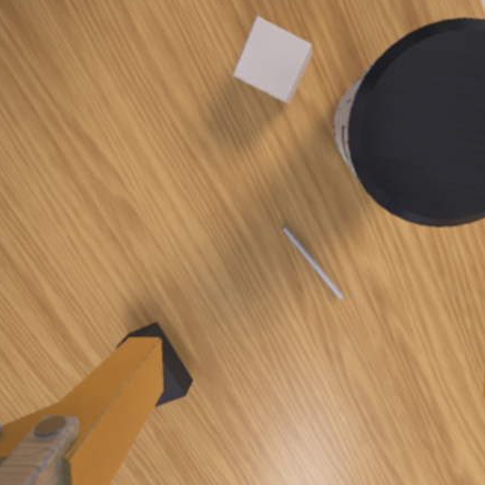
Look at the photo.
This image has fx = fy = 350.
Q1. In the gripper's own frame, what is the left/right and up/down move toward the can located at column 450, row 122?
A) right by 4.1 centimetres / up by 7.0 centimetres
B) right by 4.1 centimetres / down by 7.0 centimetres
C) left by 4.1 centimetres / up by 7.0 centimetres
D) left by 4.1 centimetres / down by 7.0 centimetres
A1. A

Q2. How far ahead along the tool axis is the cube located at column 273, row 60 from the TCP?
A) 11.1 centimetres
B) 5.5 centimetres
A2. A

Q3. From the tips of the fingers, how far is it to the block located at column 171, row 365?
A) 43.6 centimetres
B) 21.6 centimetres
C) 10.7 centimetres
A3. B

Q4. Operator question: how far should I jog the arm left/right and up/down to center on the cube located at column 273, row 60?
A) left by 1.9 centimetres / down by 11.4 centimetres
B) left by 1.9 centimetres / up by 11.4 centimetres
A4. B

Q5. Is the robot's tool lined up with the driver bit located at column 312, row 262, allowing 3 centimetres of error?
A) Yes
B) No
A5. A

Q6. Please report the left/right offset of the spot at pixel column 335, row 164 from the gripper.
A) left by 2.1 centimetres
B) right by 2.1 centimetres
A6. B

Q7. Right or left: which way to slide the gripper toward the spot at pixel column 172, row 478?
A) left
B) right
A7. A

